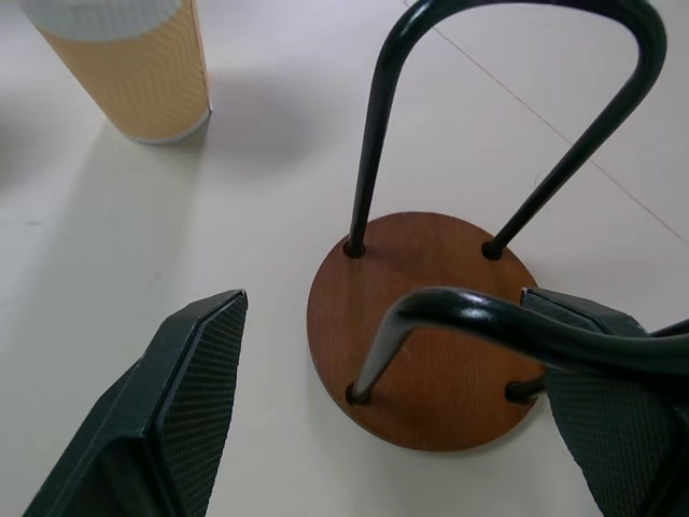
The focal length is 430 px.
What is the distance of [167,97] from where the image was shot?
0.204 metres

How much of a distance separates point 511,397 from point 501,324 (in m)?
0.132

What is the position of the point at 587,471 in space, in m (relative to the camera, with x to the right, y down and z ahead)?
(0.045, 0.039, 0.077)

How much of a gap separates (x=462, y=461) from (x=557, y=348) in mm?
129

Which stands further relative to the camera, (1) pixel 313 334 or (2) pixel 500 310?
(1) pixel 313 334

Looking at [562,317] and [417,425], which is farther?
[417,425]

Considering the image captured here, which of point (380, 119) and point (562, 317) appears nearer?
point (562, 317)

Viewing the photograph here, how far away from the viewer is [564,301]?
0.087 m

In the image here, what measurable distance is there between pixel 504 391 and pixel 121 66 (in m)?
0.213

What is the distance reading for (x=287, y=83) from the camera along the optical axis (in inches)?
9.84

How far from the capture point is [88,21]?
0.525 ft

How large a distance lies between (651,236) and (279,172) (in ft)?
0.656

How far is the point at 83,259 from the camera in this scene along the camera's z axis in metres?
0.195

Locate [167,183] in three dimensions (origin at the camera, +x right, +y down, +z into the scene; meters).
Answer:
(-0.089, -0.039, 0.217)

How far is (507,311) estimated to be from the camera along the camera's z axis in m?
0.063

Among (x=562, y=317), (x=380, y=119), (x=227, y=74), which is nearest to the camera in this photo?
(x=562, y=317)

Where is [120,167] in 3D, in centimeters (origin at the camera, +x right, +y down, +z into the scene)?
(-11.5, -4.7, 21.9)

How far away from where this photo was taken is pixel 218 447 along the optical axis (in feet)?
0.260

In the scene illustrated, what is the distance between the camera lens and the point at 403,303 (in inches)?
3.09

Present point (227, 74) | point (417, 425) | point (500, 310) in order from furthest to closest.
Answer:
point (227, 74) > point (417, 425) > point (500, 310)

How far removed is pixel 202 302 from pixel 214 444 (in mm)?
28

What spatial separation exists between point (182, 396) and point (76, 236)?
172 millimetres

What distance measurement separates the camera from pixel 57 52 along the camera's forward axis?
17.9 centimetres
